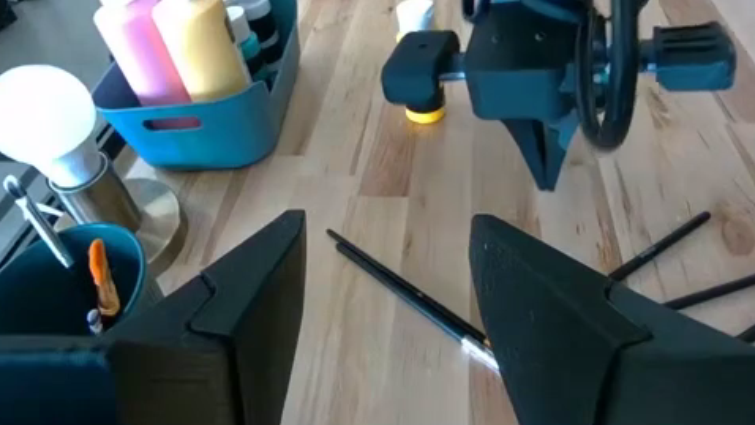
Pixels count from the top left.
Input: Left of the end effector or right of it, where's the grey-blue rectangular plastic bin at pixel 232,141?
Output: Confirmed: left.
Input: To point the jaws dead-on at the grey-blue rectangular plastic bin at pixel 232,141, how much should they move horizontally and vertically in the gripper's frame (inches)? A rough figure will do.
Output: Move 4 in to the left and 3 in down.
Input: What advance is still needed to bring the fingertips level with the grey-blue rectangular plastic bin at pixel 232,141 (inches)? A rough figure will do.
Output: Estimated 11 in.
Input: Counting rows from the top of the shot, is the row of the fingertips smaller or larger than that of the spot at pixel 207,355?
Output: The row number is smaller for the fingertips.
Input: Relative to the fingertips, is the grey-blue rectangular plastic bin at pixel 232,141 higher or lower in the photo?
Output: In the photo, the grey-blue rectangular plastic bin at pixel 232,141 appears higher than the fingertips.
